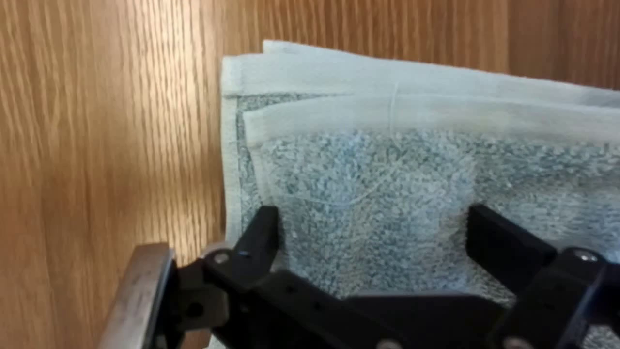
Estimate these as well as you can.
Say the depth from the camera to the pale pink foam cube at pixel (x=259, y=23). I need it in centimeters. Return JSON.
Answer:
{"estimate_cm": null}
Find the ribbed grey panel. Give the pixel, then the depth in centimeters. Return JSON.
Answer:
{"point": null, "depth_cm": null}
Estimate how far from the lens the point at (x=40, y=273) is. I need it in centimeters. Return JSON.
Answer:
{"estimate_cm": 16.0}
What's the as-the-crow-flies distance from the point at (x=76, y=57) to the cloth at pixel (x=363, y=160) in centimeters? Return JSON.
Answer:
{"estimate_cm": 12.5}
